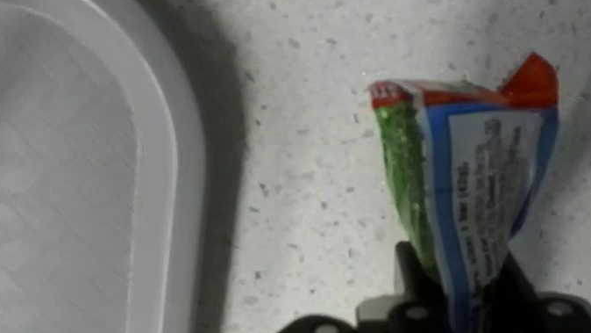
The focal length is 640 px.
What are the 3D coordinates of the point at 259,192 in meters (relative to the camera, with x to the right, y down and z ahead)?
(-0.011, 0.008, 0.198)

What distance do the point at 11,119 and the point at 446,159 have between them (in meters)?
0.12

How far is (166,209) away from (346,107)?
2.38 inches

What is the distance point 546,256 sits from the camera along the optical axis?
0.683ft

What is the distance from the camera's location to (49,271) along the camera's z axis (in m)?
0.20

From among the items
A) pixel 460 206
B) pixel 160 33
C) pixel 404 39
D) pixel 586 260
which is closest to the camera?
pixel 460 206

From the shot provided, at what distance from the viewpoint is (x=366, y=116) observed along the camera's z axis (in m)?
0.19

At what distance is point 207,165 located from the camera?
0.18 m

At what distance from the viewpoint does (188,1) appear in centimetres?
18.2

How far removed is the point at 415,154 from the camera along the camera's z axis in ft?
0.45

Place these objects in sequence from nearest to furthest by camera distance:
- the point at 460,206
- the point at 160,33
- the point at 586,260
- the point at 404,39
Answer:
the point at 460,206 < the point at 160,33 < the point at 404,39 < the point at 586,260

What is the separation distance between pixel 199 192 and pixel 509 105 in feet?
0.29

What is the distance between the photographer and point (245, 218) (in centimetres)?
20.0

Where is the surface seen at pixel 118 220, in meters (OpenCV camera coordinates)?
(-0.053, 0.016, 0.195)

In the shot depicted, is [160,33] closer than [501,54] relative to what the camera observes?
Yes

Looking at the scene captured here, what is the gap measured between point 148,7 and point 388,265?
106 mm

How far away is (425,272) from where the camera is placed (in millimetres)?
143

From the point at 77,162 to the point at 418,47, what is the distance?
105 mm

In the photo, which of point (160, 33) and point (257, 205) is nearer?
point (160, 33)

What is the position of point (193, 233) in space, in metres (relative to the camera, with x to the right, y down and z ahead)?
(-0.029, 0.019, 0.183)

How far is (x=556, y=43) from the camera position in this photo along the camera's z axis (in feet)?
0.62

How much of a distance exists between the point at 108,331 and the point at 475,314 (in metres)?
0.12

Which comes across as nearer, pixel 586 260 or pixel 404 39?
pixel 404 39
